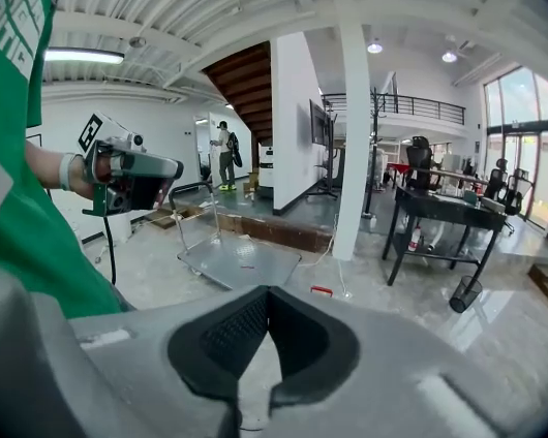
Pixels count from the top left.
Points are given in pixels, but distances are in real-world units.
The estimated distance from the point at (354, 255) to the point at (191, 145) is 4.18 metres.
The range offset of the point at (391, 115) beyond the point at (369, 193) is 2.84 metres.
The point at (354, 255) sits 1.72 metres from the camera.
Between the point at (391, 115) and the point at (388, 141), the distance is 1.11 metres.
